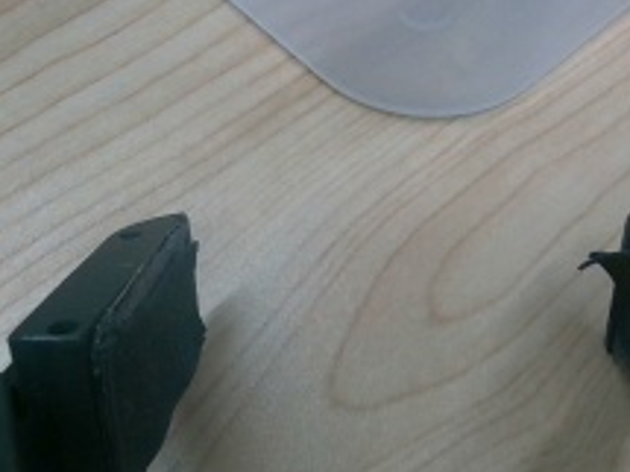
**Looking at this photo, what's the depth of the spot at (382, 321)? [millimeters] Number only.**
106

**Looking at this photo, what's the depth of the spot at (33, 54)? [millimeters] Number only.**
138

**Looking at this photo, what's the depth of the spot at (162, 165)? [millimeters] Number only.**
123

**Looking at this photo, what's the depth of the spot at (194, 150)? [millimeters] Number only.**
125

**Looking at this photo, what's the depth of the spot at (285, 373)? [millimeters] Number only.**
103

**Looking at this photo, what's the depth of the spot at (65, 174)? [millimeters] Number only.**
123

